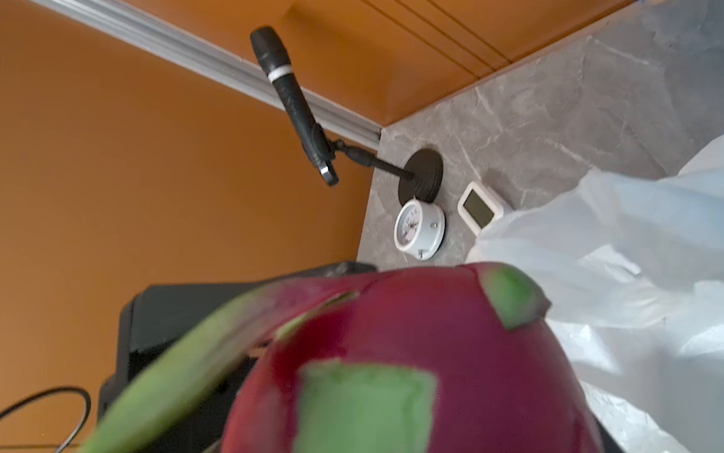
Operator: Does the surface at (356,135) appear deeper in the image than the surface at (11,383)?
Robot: Yes
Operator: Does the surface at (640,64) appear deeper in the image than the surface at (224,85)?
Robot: No
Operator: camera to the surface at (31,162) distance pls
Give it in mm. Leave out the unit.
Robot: 688
